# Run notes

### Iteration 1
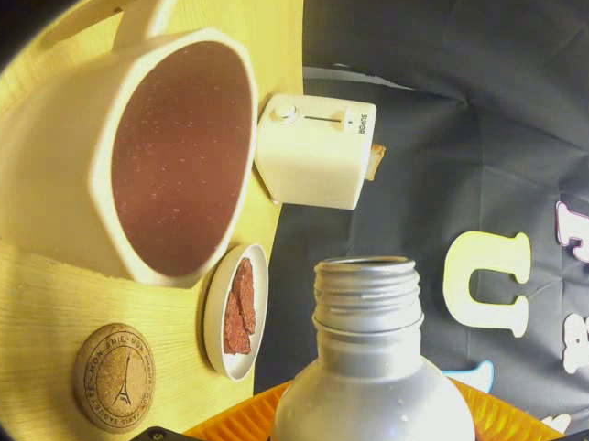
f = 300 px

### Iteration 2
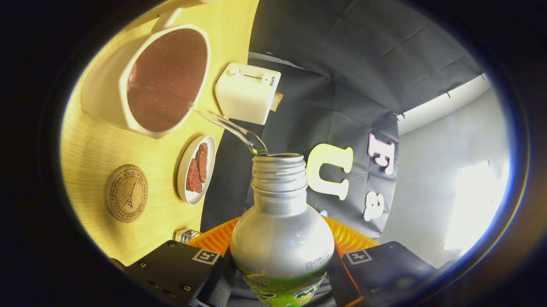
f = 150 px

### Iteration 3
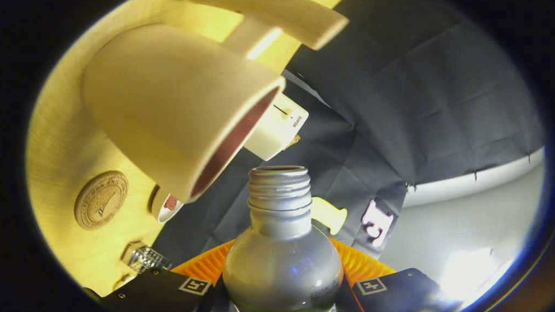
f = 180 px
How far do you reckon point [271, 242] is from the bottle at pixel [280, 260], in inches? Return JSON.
{"estimate_in": 0.4}

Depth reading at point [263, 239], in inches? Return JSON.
{"estimate_in": 2.9}

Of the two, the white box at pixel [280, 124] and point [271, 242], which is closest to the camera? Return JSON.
{"estimate": "point [271, 242]"}

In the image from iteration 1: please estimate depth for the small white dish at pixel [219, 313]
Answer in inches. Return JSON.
{"estimate_in": 10.7}

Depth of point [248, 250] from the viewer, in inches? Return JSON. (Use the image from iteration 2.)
{"estimate_in": 2.6}

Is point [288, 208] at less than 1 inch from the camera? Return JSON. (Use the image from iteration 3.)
{"estimate": false}

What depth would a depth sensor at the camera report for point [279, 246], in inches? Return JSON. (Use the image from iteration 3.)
{"estimate_in": 2.8}

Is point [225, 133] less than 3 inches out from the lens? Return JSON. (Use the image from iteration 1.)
{"estimate": false}

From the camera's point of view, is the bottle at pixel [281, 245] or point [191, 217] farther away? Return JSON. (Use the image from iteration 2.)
{"estimate": "point [191, 217]"}

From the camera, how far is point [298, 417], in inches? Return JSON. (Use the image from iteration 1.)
{"estimate_in": 2.7}

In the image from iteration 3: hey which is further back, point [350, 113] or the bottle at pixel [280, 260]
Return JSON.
{"estimate": "point [350, 113]"}

